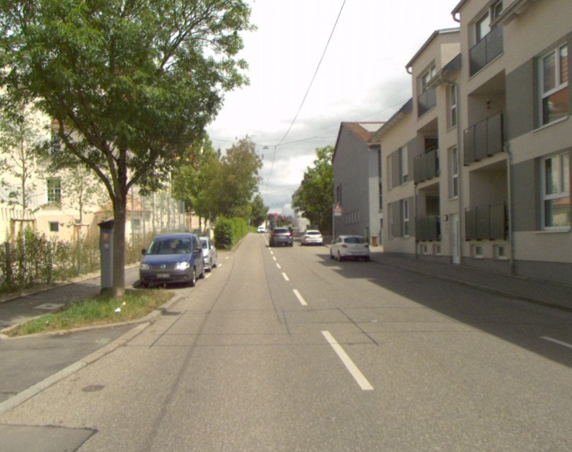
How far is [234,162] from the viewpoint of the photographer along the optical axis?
44.4m

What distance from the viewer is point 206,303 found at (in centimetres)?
1199

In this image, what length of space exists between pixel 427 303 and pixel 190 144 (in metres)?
7.11

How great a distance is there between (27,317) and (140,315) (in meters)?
2.41

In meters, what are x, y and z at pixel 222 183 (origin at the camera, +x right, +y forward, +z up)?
(-5.61, 39.89, 3.59)

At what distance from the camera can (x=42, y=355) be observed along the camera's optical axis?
21.2ft

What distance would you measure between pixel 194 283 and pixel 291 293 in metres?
3.33

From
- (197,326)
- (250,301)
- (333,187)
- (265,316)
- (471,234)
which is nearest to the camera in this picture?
(197,326)

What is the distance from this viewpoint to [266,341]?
7550 mm

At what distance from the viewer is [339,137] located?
2256 inches

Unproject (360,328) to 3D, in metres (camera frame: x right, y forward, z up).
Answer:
(1.29, 8.60, -1.87)

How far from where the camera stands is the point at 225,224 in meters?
37.4

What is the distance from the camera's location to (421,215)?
24113mm

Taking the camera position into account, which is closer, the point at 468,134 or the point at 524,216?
the point at 524,216

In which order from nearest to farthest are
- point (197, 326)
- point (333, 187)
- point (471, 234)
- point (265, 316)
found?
point (197, 326), point (265, 316), point (471, 234), point (333, 187)

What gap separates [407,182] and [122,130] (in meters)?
20.9

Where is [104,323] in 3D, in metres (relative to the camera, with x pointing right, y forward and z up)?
(-3.39, 8.38, -1.79)

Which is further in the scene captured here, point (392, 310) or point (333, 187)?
point (333, 187)

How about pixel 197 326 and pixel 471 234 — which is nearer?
pixel 197 326

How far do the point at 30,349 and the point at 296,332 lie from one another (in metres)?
4.33

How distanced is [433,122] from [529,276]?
994 cm

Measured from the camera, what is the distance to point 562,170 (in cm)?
1338

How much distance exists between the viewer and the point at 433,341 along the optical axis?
7.59m
